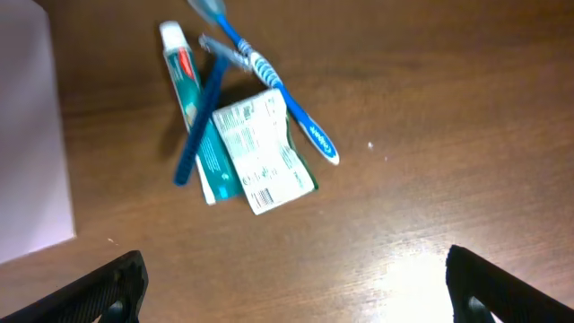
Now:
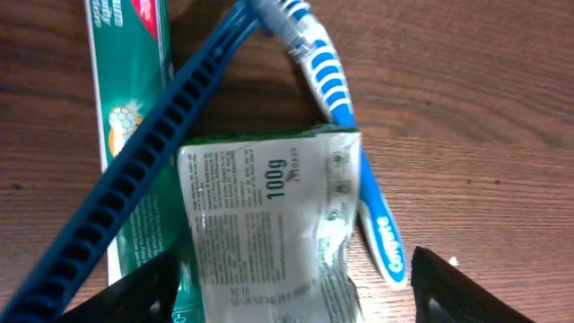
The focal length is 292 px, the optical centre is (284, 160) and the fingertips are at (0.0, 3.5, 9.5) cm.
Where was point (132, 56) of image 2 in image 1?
[188, 89]
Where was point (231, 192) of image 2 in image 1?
[233, 123]
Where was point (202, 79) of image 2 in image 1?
[214, 89]
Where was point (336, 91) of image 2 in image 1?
[271, 76]
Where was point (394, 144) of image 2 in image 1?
[315, 92]
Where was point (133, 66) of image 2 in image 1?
[189, 92]
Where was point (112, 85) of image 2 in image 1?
[185, 101]
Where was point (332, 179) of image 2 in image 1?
[269, 109]
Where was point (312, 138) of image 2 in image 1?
[257, 95]
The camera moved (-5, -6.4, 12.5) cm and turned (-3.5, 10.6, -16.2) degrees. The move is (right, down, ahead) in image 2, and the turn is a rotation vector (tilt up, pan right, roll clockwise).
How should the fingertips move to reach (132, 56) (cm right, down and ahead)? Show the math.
In image 1: (188, 89)
Lens distortion: small
Without the rotation = (188, 89) rotated by (3.5, -10.6, 16.2) degrees = (151, 29)
Parallax in y = 29 − 56 = -27 px
Pixels from centre = 29 − 160 = -131 px
Depth = (focal length × move down − pixels from centre × move ahead) ÷ parallax = (292 × (-6.4) − (-131) × 12.5) ÷ (-27) = (-1868.8 − (-1637.5)) ÷ (-27) = -231.3 ÷ (-27) = 8.6 cm
Right of the camera = (x − centre x) × depth ÷ focal length = (132 − 284) × 8.6 ÷ 292 = -4.5 cm
Down from the camera = (y − centre y) × depth ÷ focal length = (56 − 160) × 8.6 ÷ 292 = -3.1 cm
From the fingertips = (right, down, depth) − fingertips = (-4.5, -3.1, 8.6) − (0.0, 3.5, 9.5) = (-4.5, -6.6, -0.9) cm
Between the fingers? no
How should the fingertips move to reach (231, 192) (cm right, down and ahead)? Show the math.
In image 1: (233, 123)
Lens distortion: small
Without the rotation = (233, 123) rotated by (3.5, -10.6, 16.2) degrees = (191, 81)
Parallax in y = 81 − 192 = -111 px
Pixels from centre = 81 − 160 = -79 px
Depth = (focal length × move down − pixels from centre × move ahead) ÷ parallax = (292 × (-6.4) − (-79) × 12.5) ÷ (-111) = (-1868.8 − (-987.5)) ÷ (-111) = -881.3 ÷ (-111) = 7.9 cm
Right of the camera = (x − centre x) × depth ÷ focal length = (231 − 284) × 7.9 ÷ 292 = -1.4 cm
Down from the camera = (y − centre y) × depth ÷ focal length = (192 − 160) × 7.9 ÷ 292 = 0.9 cm
From the fingertips = (right, down, depth) − fingertips = (-1.4, 0.9, 7.9) − (0.0, 3.5, 9.5) = (-1.4, -2.6, -1.6) cm
Between the fingers? no
